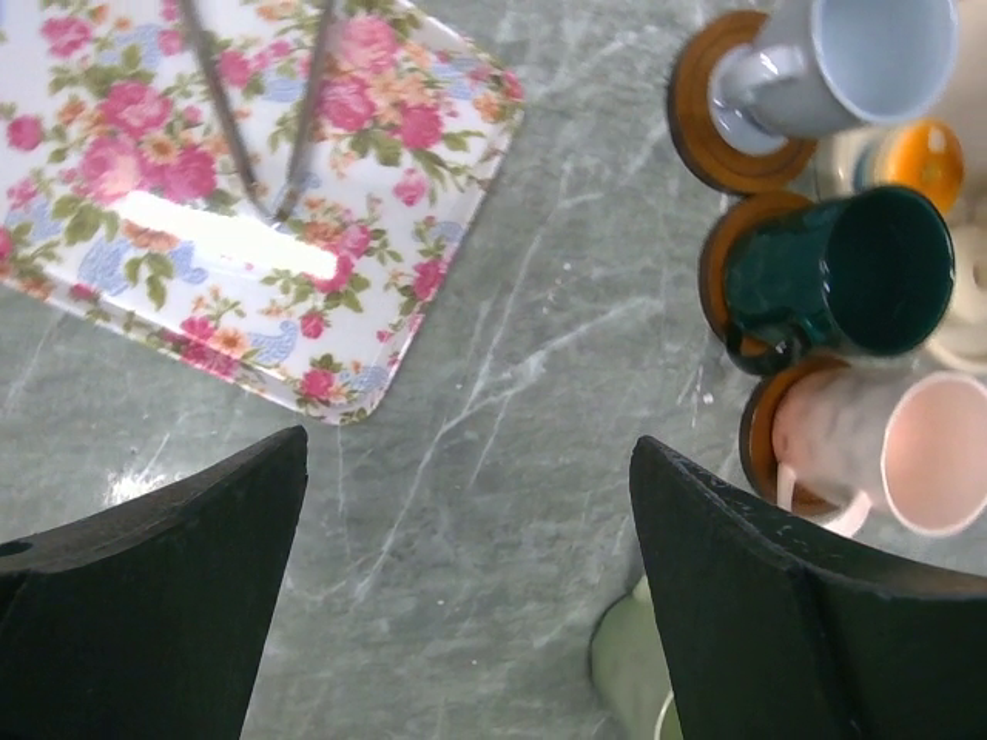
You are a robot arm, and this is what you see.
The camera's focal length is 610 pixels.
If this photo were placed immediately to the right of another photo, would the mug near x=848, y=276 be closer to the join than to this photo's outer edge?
no
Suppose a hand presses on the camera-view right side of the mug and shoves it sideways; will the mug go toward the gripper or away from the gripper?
toward the gripper
